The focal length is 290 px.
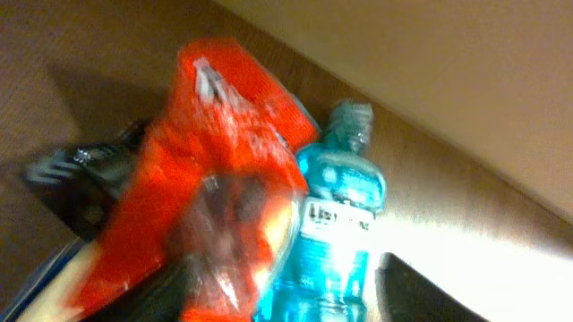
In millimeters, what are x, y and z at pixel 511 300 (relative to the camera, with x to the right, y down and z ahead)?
(230, 142, 291)

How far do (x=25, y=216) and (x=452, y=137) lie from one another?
348 millimetres

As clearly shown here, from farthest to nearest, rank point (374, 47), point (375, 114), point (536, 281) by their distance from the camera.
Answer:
point (536, 281)
point (375, 114)
point (374, 47)

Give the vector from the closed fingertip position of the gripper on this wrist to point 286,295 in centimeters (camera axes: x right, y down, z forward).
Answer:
(0.2, 5.4, 9.4)

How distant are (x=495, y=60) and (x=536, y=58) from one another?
0.068 feet

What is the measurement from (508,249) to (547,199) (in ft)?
0.263

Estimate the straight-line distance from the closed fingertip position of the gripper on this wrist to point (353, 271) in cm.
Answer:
12.3

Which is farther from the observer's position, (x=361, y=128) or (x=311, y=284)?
(x=361, y=128)

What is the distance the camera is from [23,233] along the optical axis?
0.172 metres

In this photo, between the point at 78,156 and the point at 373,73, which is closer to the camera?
the point at 78,156

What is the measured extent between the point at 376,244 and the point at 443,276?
0.079 m

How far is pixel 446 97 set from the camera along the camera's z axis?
239 mm

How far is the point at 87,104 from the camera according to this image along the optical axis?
0.193 metres

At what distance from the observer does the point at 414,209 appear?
26.7 cm

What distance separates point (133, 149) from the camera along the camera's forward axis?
0.188m

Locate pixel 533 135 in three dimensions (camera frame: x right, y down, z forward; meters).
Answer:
(0.210, -0.021, 0.242)

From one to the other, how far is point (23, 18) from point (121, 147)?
4.12 inches

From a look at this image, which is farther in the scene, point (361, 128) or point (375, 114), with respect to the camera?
point (375, 114)

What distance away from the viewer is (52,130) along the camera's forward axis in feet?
0.607

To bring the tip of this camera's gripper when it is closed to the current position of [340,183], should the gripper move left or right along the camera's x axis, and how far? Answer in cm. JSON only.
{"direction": "right", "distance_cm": 4.0}

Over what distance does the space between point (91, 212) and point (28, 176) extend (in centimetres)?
4.5

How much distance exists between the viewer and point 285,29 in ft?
0.776

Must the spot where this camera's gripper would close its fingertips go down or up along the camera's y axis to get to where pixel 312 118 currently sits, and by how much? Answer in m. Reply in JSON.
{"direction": "up", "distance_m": 0.070}

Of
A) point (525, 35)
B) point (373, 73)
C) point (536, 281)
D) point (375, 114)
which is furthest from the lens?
point (536, 281)

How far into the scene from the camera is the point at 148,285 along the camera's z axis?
0.068m

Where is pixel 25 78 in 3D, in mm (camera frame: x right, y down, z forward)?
(-165, -52, 184)

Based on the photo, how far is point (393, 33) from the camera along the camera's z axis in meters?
0.202
